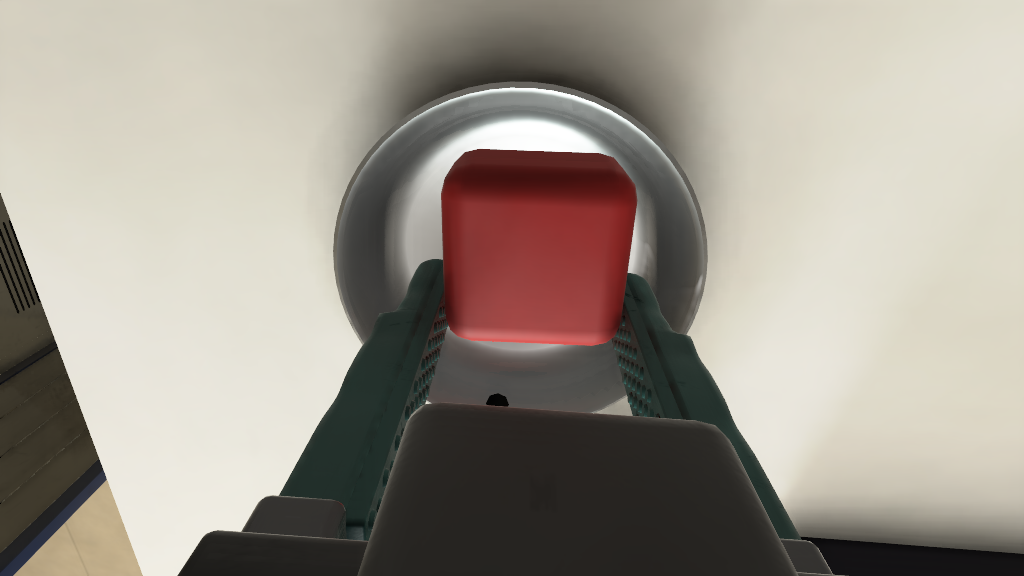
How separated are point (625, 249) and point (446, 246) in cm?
4.6

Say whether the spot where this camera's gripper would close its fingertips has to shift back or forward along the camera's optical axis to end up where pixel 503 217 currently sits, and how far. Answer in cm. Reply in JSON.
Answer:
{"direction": "back", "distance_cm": 4.3}

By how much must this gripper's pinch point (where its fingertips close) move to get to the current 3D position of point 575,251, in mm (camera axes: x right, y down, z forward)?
(9, -10, -40)

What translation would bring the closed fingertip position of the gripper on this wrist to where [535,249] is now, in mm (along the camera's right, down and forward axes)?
(-1, -10, -40)

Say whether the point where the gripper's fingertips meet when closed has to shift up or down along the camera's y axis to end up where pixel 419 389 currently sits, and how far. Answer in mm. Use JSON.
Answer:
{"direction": "down", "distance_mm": 22}

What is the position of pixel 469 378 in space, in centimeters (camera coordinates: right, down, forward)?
(-2.1, 4.4, 25.0)

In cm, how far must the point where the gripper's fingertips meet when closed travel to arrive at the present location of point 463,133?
8.1

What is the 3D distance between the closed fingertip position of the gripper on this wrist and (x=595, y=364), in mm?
92

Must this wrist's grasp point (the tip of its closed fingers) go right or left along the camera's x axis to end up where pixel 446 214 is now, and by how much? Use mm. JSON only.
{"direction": "left", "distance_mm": 23}

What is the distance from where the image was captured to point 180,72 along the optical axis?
22.2cm

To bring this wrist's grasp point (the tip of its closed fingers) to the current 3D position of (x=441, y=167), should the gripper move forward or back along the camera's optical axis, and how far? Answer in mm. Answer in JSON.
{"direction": "forward", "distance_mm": 52}

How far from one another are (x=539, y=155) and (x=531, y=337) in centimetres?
4.9

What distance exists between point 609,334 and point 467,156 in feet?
0.202

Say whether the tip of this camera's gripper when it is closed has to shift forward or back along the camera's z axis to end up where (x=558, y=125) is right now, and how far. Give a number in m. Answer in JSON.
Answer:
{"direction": "forward", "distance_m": 0.039}

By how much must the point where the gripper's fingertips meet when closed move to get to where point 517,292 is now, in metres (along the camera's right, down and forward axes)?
(-0.005, 0.001, -0.035)

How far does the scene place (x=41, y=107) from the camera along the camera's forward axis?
9.07 inches

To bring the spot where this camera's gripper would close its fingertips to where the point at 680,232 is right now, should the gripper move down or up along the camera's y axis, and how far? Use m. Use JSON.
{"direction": "up", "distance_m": 0.023}

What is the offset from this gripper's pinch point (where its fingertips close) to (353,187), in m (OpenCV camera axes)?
(-0.066, -0.038, 0.025)

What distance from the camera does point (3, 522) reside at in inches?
25.42

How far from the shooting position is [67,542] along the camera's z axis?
1.652 meters
